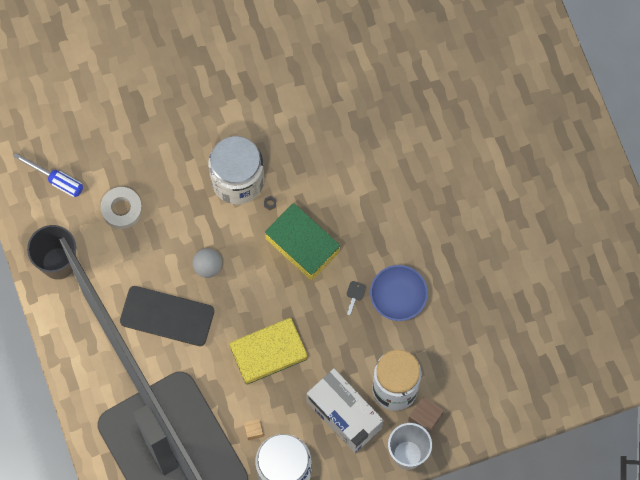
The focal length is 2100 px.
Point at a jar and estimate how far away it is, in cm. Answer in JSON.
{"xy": [396, 380], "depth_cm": 319.4}
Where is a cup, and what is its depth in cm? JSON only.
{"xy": [51, 251], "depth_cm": 338.9}
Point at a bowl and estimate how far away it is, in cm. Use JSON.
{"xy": [398, 292], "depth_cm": 337.1}
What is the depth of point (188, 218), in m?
3.409
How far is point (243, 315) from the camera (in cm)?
336.5
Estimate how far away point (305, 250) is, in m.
3.353
